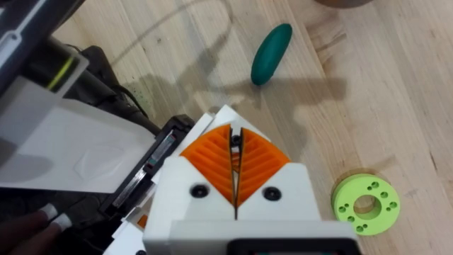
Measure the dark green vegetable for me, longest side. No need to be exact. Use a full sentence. The maximum extent of the dark green vegetable is roughly 90 millimetres.
